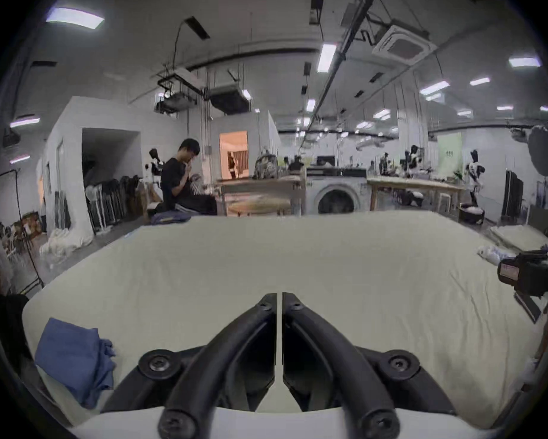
Input: The surface at x=205, y=249 vs the surface at x=171, y=294: is the first one farther from the camera?
Output: yep
Input: The surface at x=189, y=200 vs the surface at x=361, y=228: is the first one farther from the camera?
Output: yep
Input: The surface at x=359, y=300 vs the surface at x=156, y=169: is the first one farther from the camera?
Output: nope
Input: Estimate the distance between the camera and the surface at x=292, y=93. In cm, please. Reply in plain English.
Output: The camera is 692.1 cm from the surface at x=292, y=93.
Input: How much is the distance from the surface at x=205, y=249 to the surface at x=361, y=228? In cm, please. Reply in plain English.
Output: It comes to 68.5 cm.
